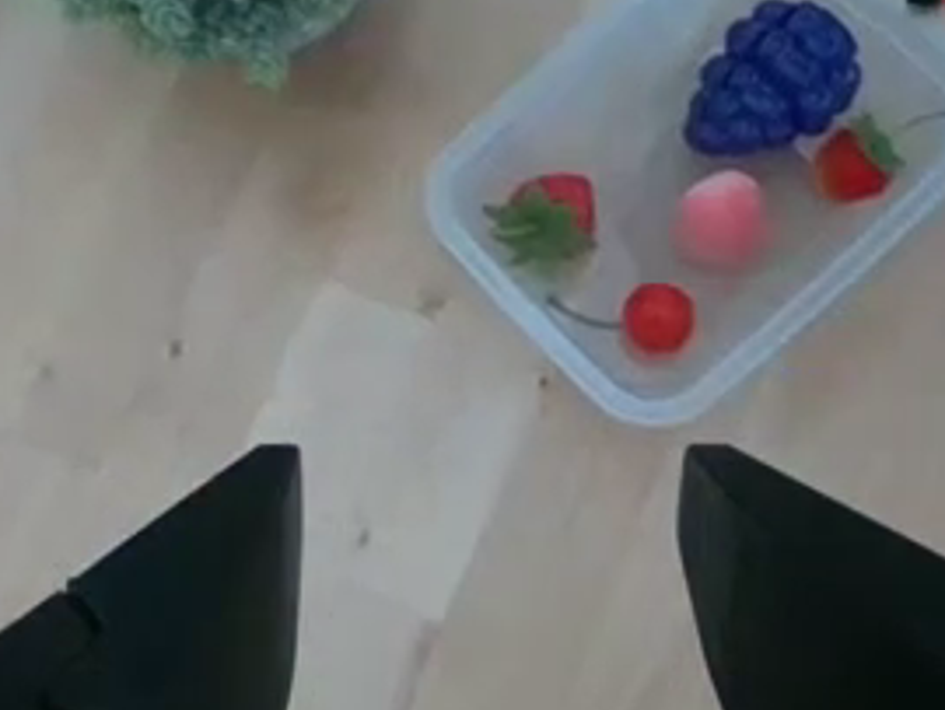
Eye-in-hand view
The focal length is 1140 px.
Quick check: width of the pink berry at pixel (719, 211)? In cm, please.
3.1
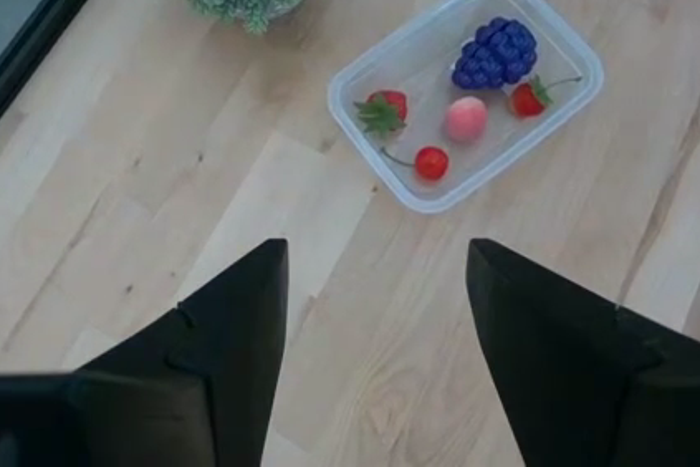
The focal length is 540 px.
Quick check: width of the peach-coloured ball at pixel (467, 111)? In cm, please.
3.0
